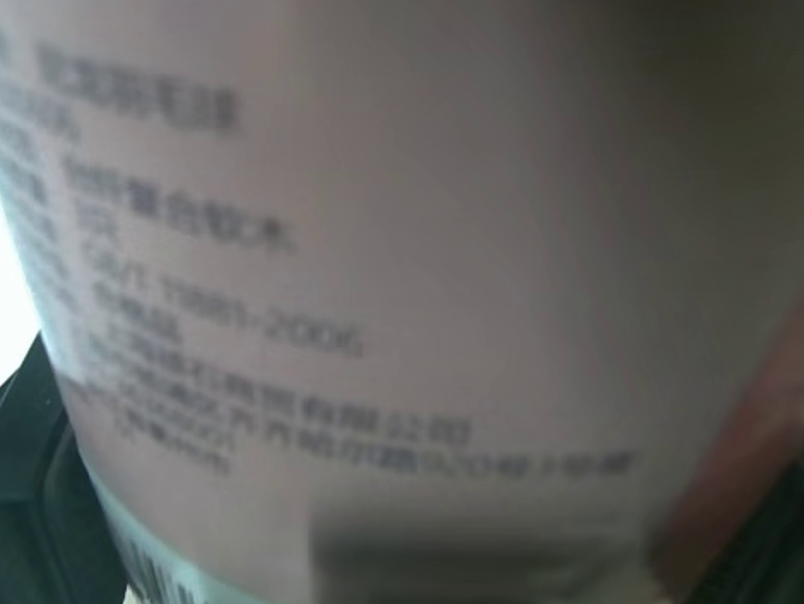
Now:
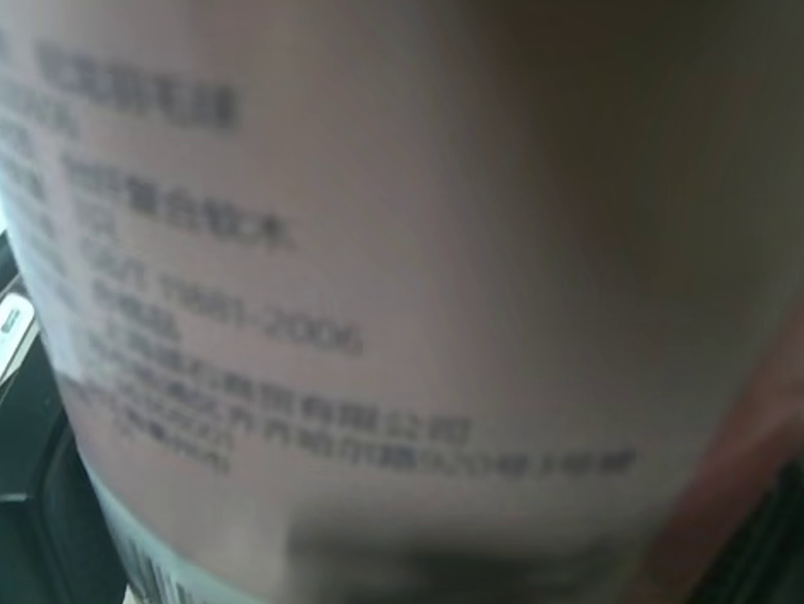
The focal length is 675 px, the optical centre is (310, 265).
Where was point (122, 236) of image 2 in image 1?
moved
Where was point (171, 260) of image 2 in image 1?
moved
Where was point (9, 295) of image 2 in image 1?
hidden
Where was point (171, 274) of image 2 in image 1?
moved
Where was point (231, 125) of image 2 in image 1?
moved
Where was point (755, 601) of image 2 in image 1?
on the gripper
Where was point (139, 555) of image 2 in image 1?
on the gripper
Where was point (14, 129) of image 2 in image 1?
on the gripper
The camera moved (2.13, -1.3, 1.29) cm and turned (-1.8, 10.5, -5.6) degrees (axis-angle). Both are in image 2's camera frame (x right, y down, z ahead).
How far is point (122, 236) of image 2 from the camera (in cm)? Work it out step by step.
Match in image 1: it moved, so can't triangulate
Depth ≈ 4.6 cm
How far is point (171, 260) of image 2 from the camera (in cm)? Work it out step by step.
Match in image 1: it moved, so can't triangulate
Depth ≈ 4.6 cm
